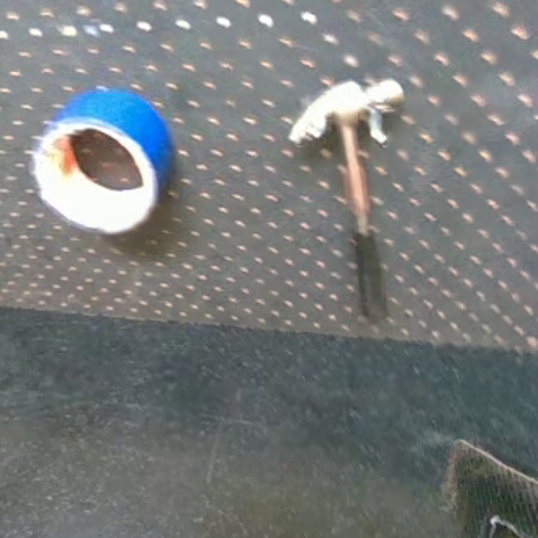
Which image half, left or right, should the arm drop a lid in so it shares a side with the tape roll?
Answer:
Left.
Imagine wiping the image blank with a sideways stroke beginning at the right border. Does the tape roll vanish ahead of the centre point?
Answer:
No.
